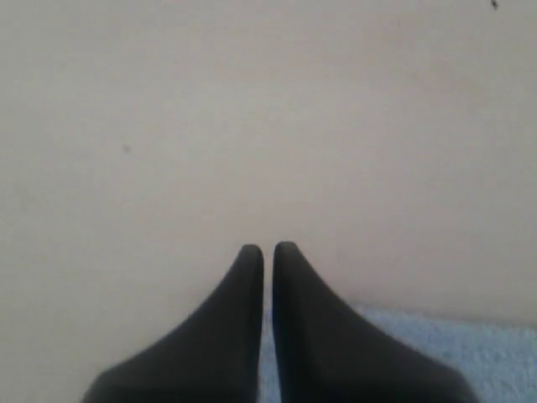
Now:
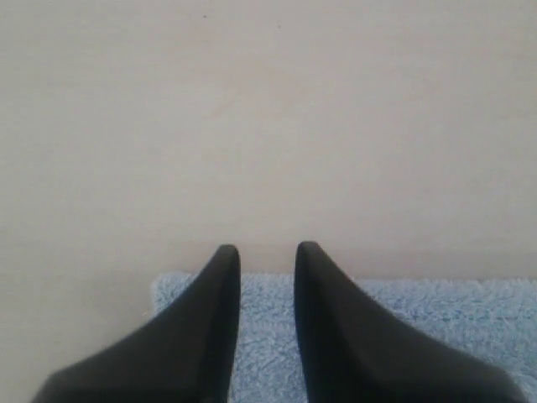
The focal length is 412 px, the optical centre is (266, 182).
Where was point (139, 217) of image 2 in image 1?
[326, 196]
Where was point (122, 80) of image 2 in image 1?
[318, 74]
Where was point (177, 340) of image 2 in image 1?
on the gripper
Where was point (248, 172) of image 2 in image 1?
[429, 169]
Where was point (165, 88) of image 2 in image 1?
[356, 85]
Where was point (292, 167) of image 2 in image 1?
[473, 169]
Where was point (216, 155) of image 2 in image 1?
[399, 150]
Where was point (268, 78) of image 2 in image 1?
[455, 84]
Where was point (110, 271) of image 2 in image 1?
[300, 238]
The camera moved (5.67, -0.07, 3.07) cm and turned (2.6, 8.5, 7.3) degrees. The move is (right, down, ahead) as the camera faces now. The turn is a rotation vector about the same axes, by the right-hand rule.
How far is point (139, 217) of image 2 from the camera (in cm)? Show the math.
Same point in image 1: (326, 196)
Lens distortion: small
Without the rotation = (326, 196) rotated by (-2.6, -8.5, -7.3) degrees = (267, 211)
Disparity in x = 267 - 139 = 128 px
Pixels from centre = 267 - 266 = 1 px
Depth = (focal length * move right - pixels from centre * move ahead) / disparity = (412 * 5.67 - 1 * 3.07) / 128 = (2336.04 - 3.07) / 128 = 2332.97 / 128 = 18.2 cm
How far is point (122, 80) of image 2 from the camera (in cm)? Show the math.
Same point in image 1: (318, 74)
Lens distortion: small
Without the rotation = (318, 74) rotated by (-2.6, -8.5, -7.3) degrees = (244, 92)
Disparity in x = 244 - 122 = 122 px
Pixels from centre = 244 - 266 = -22 px
Depth = (focal length * move right - pixels from centre * move ahead) / disparity = (412 * 5.67 - (-22) * 3.07) / 122 = (2336.04 - (-67.54)) / 122 = 2403.58 / 122 = 19.7 cm
